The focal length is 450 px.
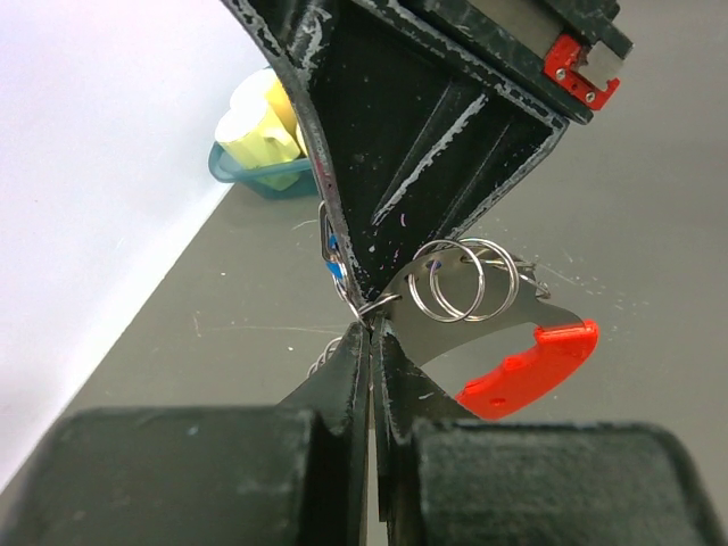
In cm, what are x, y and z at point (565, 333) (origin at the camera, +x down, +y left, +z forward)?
(1.8, -6.0, 13.6)

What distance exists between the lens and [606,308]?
1.220 ft

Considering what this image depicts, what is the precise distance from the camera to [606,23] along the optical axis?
0.084 m

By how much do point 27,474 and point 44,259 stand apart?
11.32 inches

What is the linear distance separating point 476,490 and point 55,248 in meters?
0.705

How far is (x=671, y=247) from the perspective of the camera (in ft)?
1.224

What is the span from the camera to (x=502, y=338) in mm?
399

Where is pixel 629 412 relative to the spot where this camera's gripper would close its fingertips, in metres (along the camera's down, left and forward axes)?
(0.084, -0.192, 0.178)

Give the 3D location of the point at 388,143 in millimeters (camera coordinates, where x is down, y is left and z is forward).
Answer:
(-33, -5, 112)

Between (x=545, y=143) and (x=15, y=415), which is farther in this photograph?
(x=15, y=415)

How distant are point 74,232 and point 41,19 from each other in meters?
0.256

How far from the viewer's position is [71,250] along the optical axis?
60.3 cm

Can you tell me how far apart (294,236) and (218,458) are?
574 millimetres

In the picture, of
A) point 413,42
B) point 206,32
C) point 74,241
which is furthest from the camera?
point 206,32

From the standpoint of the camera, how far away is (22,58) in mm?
514

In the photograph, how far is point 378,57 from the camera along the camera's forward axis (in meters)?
0.099

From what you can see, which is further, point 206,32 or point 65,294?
point 206,32

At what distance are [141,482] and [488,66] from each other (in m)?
0.094

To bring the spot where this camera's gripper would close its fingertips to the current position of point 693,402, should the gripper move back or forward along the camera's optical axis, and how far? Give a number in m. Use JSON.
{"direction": "forward", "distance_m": 0.164}

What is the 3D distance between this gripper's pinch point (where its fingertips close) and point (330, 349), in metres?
0.335

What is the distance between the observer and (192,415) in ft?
0.113

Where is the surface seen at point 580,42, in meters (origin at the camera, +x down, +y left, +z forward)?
(-0.046, -0.042, 0.087)

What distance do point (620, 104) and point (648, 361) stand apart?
0.943 feet

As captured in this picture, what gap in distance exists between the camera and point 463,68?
0.092 metres

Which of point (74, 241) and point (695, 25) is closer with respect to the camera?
point (695, 25)

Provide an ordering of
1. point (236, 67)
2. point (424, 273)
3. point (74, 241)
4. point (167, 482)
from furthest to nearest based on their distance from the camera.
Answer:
point (236, 67), point (74, 241), point (424, 273), point (167, 482)

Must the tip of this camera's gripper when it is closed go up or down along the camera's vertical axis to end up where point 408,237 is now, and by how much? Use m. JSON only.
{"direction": "up", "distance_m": 0.030}
